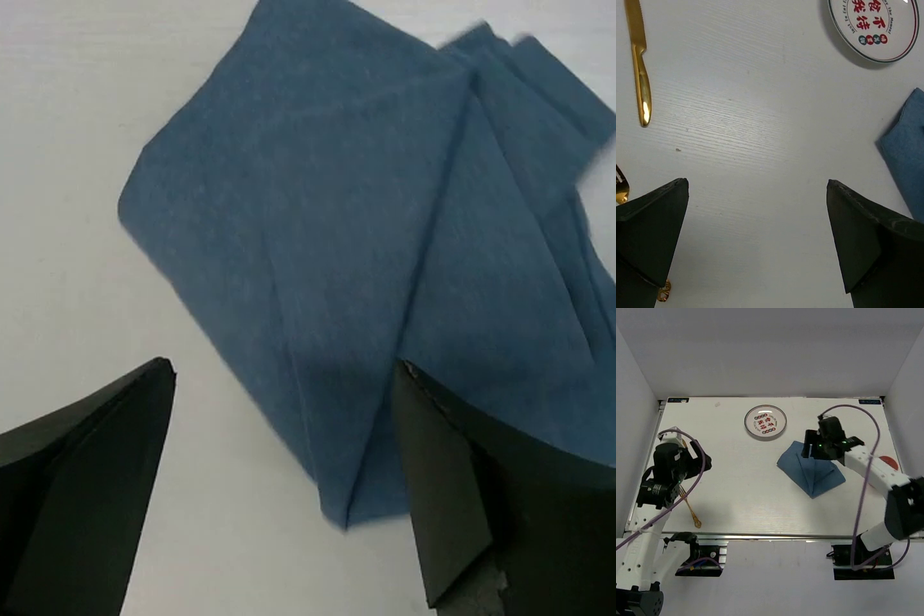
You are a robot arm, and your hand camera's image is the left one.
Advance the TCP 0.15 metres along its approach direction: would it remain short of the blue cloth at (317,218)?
No.
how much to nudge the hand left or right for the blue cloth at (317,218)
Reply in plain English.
Probably 0.012 metres to the right.
